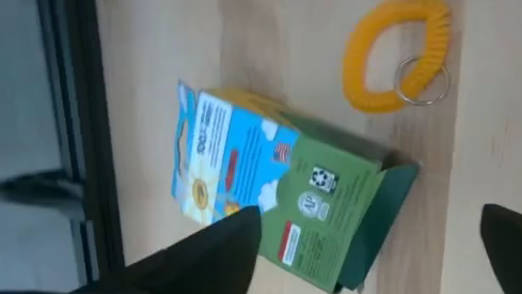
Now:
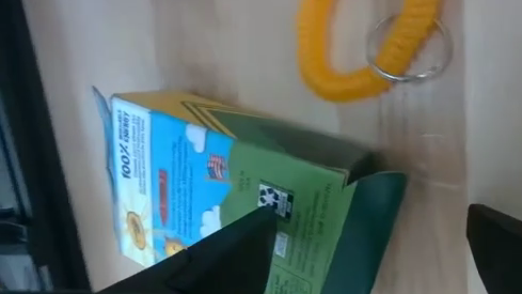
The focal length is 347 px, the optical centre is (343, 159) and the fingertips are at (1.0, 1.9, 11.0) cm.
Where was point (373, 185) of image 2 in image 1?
[397, 173]
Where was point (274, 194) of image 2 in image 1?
[324, 175]
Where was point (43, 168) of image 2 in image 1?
[97, 137]
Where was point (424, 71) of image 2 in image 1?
[431, 99]
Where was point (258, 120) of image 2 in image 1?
[312, 121]
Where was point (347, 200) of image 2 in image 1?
[378, 182]
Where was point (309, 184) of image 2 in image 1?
[352, 170]
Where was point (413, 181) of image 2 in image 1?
[418, 172]
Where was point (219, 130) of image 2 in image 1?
[288, 126]
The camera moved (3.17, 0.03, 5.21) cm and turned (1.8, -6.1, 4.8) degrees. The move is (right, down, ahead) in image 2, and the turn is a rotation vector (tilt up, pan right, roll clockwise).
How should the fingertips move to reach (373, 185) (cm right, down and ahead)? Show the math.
Match in image 1: (397, 173)
Lens distortion: small
Corrected for the turn = (397, 173) rotated by (-1.8, 6.1, -4.8) degrees = (437, 178)
Disparity in x = 437 - 373 = 64 px
Pixels from centre = 437 - 343 = 94 px
Depth = (focal length × move right - pixels from centre × move ahead) / disparity = (347 × 3.17 - 94 × 5.21) / 64 = (1099.99 - 489.74) / 64 = 610.25 / 64 = 9.5 cm
Right of the camera = (x - centre x) × depth / focal length = (373 - 343) × 9.5 / 347 = 0.8 cm
Down from the camera = (y - centre y) × depth / focal length = (185 - 159) × 9.5 / 347 = 0.7 cm
Offset = (right, down, depth) - fingertips = (0.8, 0.7, 9.5) - (1.0, 1.9, 11.0) = (-0.2, -1.2, -1.5) cm
Would the fingertips close on that exact spot? maybe
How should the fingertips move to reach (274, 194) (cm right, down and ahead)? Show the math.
Match in image 1: (324, 175)
Lens distortion: small
Corrected for the turn = (324, 175) rotated by (-1.8, 6.1, -4.8) degrees = (363, 186)
Disparity in x = 363 - 274 = 89 px
Pixels from centre = 363 - 343 = 20 px
Depth = (focal length × move right - pixels from centre × move ahead) / disparity = (347 × 3.17 - 20 × 5.21) / 89 = (1099.99 - 104.2) / 89 = 995.79 / 89 = 11.2 cm
Right of the camera = (x - centre x) × depth / focal length = (274 - 343) × 11.2 / 347 = -2.2 cm
Down from the camera = (y - centre y) × depth / focal length = (194 - 159) × 11.2 / 347 = 1.1 cm
Offset = (right, down, depth) - fingertips = (-2.2, 1.1, 11.2) - (1.0, 1.9, 11.0) = (-3.2, -0.8, 0.2) cm
Would the fingertips close on that exact spot? maybe
